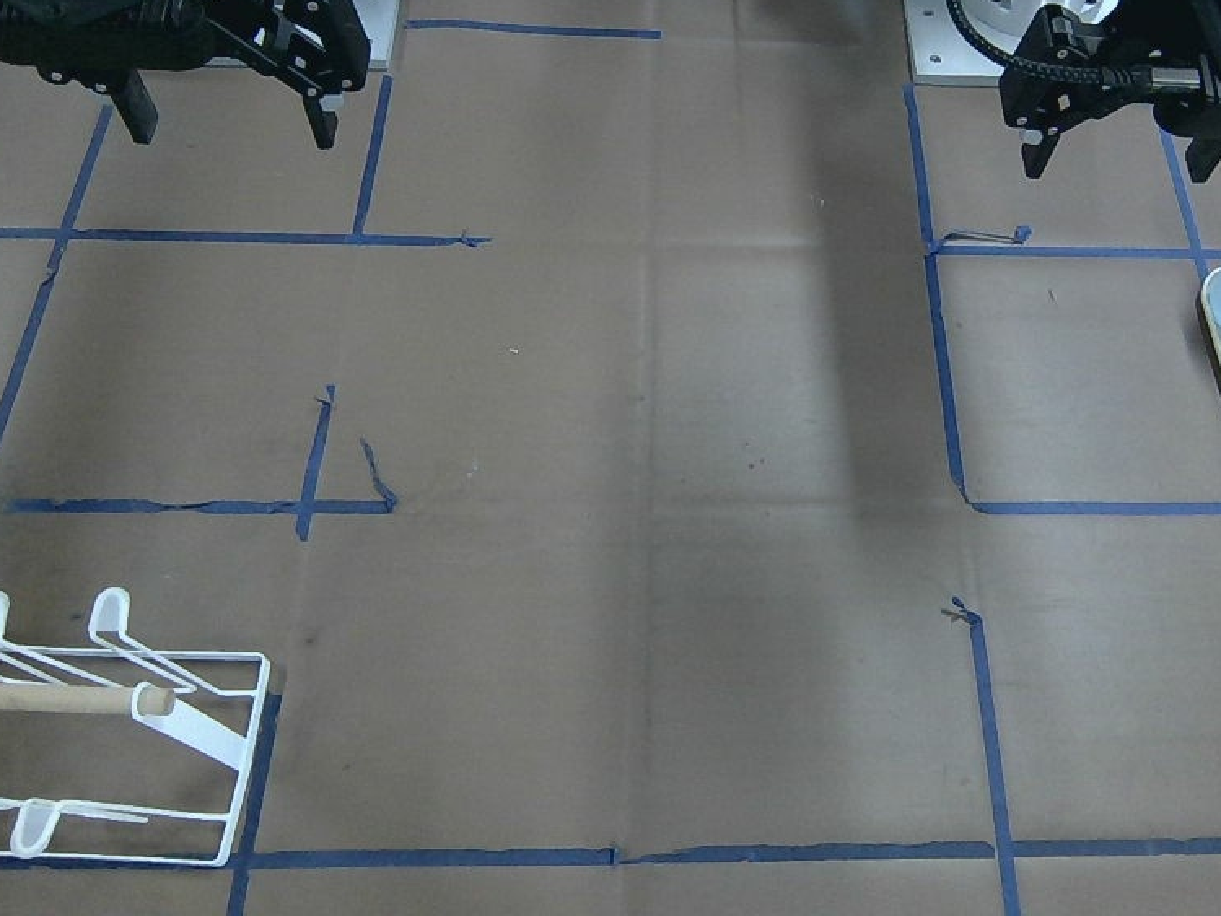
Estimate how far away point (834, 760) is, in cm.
76.9
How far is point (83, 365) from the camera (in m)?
0.895
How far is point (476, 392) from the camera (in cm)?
89.8
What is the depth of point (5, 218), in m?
0.952
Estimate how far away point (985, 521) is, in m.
0.861
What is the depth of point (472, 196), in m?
0.989
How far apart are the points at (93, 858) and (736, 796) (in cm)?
40.9
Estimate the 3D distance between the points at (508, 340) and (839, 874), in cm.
46.3
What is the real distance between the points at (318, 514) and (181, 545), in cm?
9.6
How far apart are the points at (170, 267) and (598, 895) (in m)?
0.603
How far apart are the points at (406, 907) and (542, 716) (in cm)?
13.9
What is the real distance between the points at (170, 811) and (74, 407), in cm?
32.1
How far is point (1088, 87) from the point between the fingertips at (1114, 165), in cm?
7.7
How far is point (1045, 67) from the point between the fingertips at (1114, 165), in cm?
10.9
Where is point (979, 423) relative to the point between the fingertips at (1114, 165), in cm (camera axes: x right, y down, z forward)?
-1.3, 16.3, 28.3
